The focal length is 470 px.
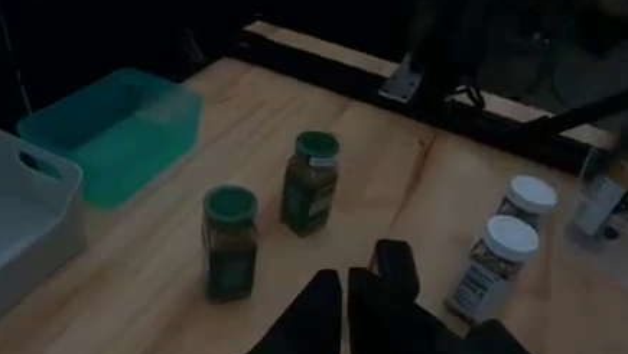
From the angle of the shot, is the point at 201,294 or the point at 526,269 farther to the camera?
the point at 526,269

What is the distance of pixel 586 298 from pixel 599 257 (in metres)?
0.07

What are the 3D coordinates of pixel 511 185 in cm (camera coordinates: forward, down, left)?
(46.6, 0.9, -19.5)

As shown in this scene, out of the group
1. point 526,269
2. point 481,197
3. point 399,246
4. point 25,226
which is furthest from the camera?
point 481,197

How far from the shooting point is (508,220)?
42.1cm

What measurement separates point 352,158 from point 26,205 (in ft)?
1.30

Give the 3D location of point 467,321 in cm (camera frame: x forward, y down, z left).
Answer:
(45.2, 14.1, -15.0)

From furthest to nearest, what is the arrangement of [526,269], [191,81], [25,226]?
[191,81] > [526,269] > [25,226]

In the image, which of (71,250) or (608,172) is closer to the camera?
(71,250)

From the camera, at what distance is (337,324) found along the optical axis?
2.94 inches

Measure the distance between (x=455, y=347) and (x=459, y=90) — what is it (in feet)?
2.43

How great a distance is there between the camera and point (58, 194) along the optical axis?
453 mm

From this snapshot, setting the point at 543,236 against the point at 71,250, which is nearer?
the point at 71,250

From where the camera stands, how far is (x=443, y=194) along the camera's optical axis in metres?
0.61

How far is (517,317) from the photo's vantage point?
1.547 feet

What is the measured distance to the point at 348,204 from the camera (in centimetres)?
57.0

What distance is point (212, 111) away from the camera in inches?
27.02

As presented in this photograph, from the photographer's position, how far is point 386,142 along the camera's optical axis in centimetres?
69.3

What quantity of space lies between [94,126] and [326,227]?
12.62 inches

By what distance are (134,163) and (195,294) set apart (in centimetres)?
17.2

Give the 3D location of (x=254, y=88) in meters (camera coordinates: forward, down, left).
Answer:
(0.759, -0.140, 0.095)

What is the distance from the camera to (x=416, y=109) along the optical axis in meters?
0.76

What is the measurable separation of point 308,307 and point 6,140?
18.69 inches
